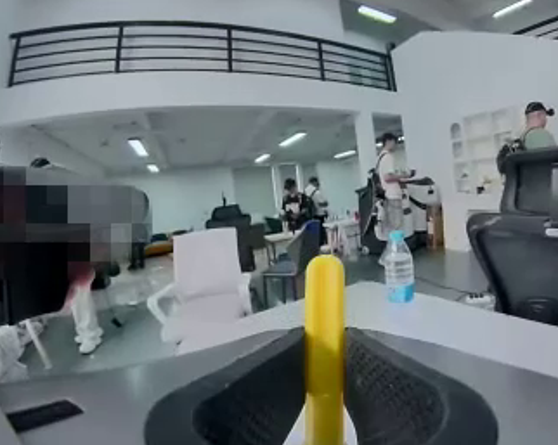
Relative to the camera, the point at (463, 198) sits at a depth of 2.80 meters.
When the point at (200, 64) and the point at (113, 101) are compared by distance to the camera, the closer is the point at (113, 101).
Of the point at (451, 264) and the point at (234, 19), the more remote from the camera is the point at (234, 19).
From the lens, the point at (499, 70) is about 2.23 meters away.
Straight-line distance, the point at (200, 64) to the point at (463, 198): 3.92 meters.
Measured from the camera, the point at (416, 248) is 3.36 meters away.
